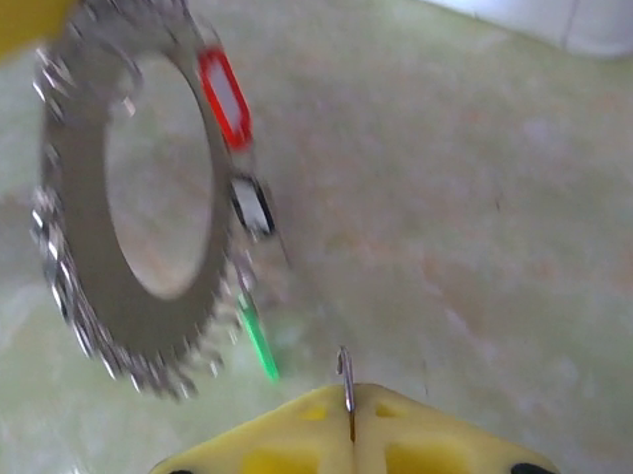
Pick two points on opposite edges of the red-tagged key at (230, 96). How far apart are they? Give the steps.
Actual span ~ 1.3 cm
Edges: (211, 104), (241, 92)
Apparent span = sqrt((241 - 211)**2 + (104 - 92)**2) = 32 px
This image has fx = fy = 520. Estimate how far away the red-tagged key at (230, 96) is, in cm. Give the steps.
Depth = focal length * actual span / apparent span = 520 * 1.3 / 32 = 21.1 cm
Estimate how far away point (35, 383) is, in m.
0.285
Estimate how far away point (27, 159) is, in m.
0.387
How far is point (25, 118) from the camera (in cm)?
41.4
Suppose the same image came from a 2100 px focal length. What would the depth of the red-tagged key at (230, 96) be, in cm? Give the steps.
Depth = focal length * actual span / apparent span = 2100 * 1.3 / 32 = 85.3 cm
